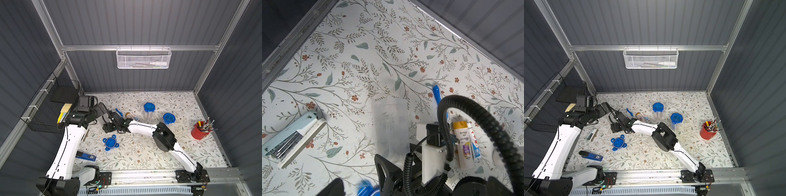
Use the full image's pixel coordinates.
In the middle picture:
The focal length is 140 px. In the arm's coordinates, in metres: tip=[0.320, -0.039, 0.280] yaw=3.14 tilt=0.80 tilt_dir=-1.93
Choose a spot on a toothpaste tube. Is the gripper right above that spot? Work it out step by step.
Toothpaste tube: at (474, 146)
Where the gripper would land: (380, 160)
Error right in the image ≈ 0.276 m
Error up in the image ≈ 0.017 m
Image right, in the arm's axes = (cos(yaw), sin(yaw)) = (cos(3.14), sin(3.14)) = (-1.000, 0.002)
Image up, in the arm's axes = (-sin(yaw), cos(yaw)) = (-0.002, -1.000)
Move = error right · image right + error up · image up = 0.276 · (-1.000, 0.002) + 0.017 · (-0.002, -1.000) = (-0.276, -0.016) m
Target = tip + move = (0.320, -0.039) + (-0.276, -0.016) = (0.044, -0.055) m
Length of the move = √((-0.276)² + (-0.016)²) = 0.276 m
Lined up (within 0.02 m)? 0.276 ≥ 0.02, so no
